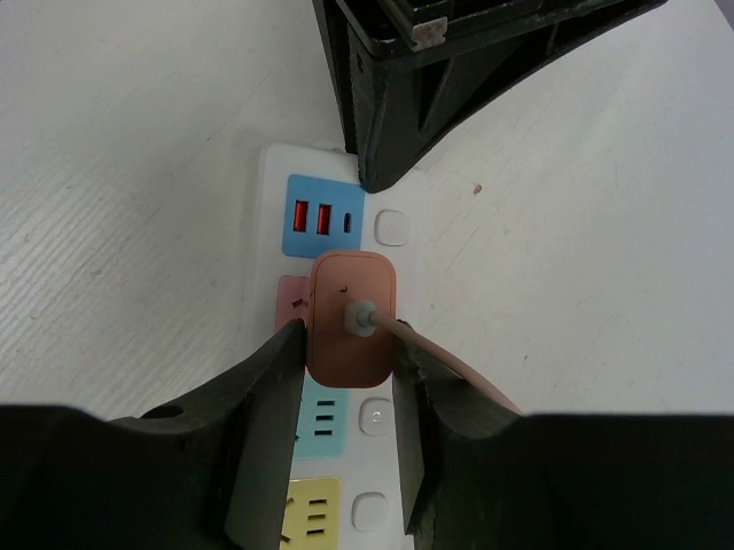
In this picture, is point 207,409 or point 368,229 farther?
point 368,229

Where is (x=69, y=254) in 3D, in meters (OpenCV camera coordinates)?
(-0.121, -0.011, 0.181)

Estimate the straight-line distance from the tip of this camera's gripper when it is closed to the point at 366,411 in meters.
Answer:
0.059

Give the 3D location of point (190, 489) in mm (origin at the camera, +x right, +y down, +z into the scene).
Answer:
(-23, 27, 57)

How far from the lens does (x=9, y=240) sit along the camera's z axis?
17.4 cm

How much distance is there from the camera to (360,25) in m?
0.113

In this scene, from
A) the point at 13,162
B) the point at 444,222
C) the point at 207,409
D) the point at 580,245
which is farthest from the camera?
the point at 580,245

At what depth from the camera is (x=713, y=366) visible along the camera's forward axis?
0.322 meters

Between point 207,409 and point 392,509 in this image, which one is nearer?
point 207,409

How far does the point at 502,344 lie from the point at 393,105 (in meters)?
0.164

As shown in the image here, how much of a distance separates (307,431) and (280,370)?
87 millimetres

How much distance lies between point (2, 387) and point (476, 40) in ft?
0.681

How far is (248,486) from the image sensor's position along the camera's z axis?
8.1 cm

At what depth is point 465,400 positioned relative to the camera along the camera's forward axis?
8.3cm

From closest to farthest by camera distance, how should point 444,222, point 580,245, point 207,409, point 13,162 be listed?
point 207,409 → point 13,162 → point 444,222 → point 580,245

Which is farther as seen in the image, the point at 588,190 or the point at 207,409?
the point at 588,190

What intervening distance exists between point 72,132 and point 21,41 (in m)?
0.038

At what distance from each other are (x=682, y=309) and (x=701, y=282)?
0.090ft

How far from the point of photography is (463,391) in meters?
0.088

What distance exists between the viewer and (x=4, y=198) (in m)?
0.173

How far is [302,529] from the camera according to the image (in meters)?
0.183

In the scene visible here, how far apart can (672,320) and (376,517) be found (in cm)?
24.8

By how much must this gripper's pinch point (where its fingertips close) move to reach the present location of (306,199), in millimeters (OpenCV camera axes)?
(-18, -50, 35)

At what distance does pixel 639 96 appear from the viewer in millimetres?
297

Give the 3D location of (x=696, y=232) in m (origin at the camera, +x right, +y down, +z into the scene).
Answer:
(0.235, -0.036, 0.317)

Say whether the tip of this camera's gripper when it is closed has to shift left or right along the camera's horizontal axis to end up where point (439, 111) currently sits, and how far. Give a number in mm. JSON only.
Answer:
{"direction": "right", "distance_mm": 31}

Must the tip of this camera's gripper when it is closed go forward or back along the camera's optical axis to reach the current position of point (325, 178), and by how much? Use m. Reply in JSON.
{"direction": "forward", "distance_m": 0.038}
